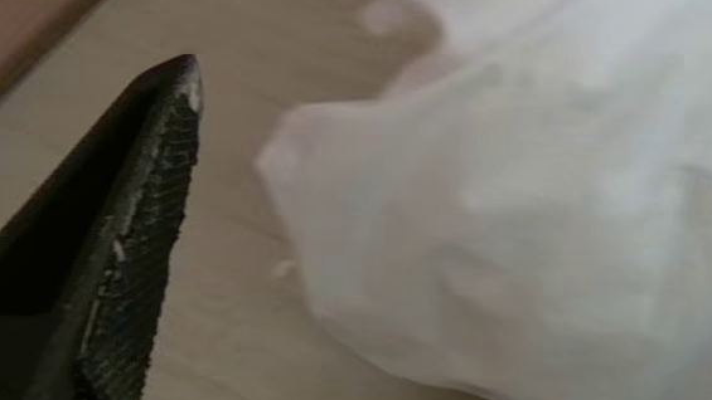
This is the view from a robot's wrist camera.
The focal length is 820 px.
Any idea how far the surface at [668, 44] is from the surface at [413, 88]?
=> 6.4 inches
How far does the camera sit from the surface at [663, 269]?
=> 20.5 inches
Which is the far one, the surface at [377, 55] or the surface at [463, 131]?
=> the surface at [377, 55]
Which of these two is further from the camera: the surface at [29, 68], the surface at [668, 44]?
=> the surface at [29, 68]
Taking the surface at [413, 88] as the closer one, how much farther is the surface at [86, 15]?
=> 26.3 inches
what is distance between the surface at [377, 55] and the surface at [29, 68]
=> 19.1 inches
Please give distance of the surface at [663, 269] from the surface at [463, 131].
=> 6.1 inches
